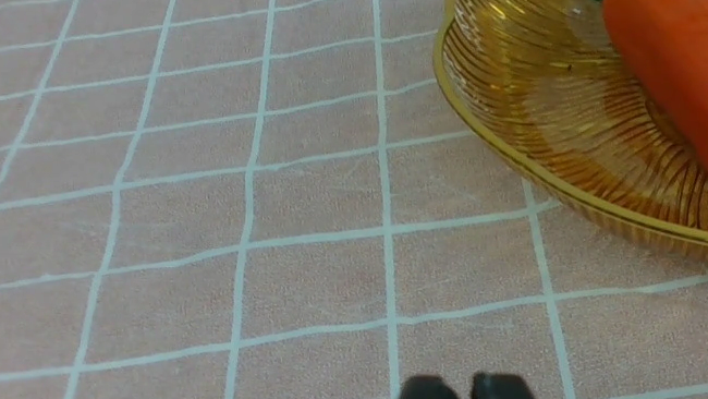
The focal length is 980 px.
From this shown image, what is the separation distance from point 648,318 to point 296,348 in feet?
0.343

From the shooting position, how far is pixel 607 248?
0.304 meters

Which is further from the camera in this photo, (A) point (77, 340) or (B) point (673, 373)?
(A) point (77, 340)

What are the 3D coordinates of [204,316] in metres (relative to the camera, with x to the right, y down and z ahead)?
(-0.047, 0.037, 0.315)

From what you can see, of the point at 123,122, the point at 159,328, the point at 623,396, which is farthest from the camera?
the point at 123,122

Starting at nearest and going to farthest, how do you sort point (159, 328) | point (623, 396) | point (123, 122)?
1. point (623, 396)
2. point (159, 328)
3. point (123, 122)

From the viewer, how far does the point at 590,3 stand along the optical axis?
389mm

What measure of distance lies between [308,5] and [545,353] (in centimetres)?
22.8

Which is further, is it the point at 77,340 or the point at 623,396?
the point at 77,340

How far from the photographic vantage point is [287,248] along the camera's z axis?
1.086 ft

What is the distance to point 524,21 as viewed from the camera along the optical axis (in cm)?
37.9

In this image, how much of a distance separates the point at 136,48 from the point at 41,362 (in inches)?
6.98

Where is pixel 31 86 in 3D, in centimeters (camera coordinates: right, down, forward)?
(-13.8, -4.8, 43.8)

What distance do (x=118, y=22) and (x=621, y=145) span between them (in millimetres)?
248

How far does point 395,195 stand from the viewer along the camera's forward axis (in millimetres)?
341

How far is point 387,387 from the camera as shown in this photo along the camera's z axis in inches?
11.03

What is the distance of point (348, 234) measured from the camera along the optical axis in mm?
330

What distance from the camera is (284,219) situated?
341 mm

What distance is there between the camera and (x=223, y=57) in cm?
42.8

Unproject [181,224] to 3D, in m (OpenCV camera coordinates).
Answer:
(-0.060, 0.009, 0.351)

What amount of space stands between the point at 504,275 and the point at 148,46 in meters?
0.218

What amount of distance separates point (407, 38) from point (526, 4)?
0.056 metres
